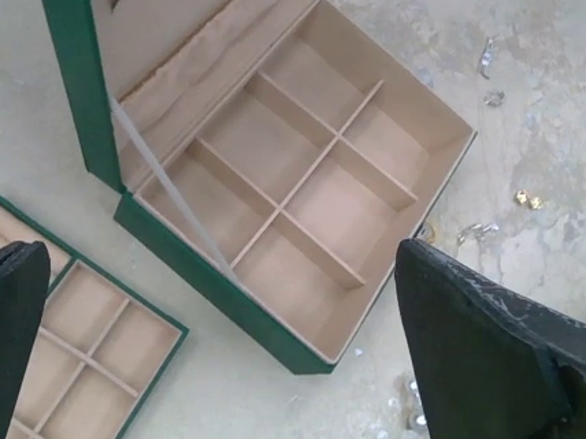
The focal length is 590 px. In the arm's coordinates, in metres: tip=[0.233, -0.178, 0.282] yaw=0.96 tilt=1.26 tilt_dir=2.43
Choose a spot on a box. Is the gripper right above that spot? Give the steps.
Box: at (275, 148)
Where the gripper would land: (114, 350)
Error right in the picture ≈ 0.111 m
Error up in the picture ≈ 0.156 m
Picture right, in the arm's axes = (cos(yaw), sin(yaw)) = (cos(0.96), sin(0.96)) = (0.574, 0.819)
Picture up, in the arm's axes = (-sin(yaw), cos(yaw)) = (-0.819, 0.574)
Move = error right × picture right + error up × picture up = 0.111 × (0.574, 0.819) + 0.156 × (-0.819, 0.574) = (-0.064, 0.180) m
Target = tip + move = (0.233, -0.178) + (-0.064, 0.180) = (0.169, 0.002) m
Length of the move = √((-0.064)² + 0.180²) = 0.191 m
Lined up (within 0.02 m)? 0.191 ≥ 0.02, so no
